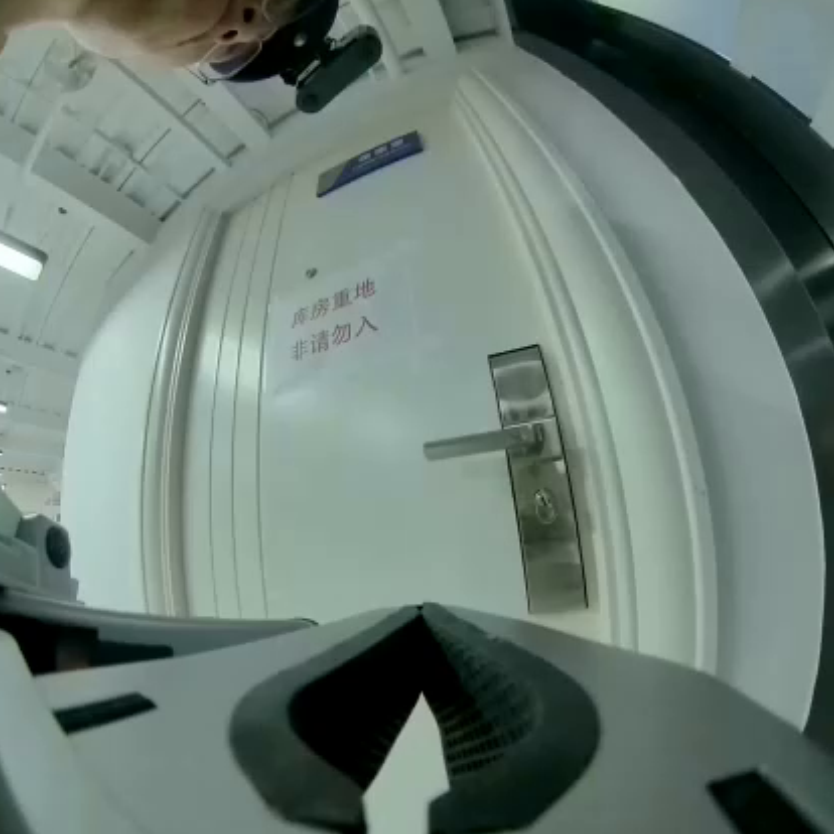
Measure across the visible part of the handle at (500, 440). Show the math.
True size ≈ 13.0 cm
Edge pixels: (423, 445), (544, 438)
Apparent size = √((544 - 423)² + (445 - 438)²) = 121 px
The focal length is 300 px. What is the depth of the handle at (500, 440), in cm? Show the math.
Depth = focal length · true size / apparent size = 300 · 13.0 / 121 = 32.2 cm
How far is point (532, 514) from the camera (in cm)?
34.0
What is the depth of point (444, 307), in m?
0.44
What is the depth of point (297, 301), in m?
0.56
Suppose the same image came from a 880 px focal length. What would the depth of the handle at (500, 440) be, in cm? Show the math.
Depth = focal length · true size / apparent size = 880 · 13.0 / 121 = 94.5 cm
